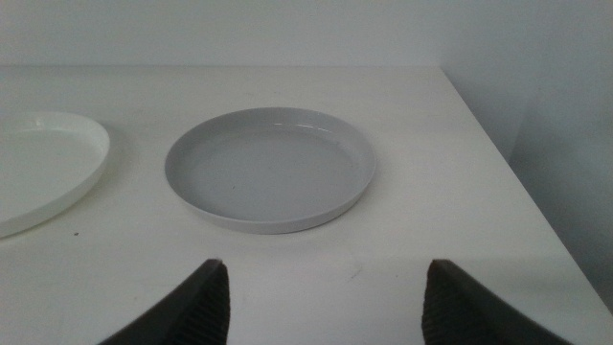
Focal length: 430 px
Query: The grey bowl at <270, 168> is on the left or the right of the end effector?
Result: Left.
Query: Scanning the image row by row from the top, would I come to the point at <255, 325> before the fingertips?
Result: No.
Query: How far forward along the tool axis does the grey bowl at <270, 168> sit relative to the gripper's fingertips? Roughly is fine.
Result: 29cm.
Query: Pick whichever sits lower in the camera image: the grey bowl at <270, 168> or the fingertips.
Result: The fingertips.
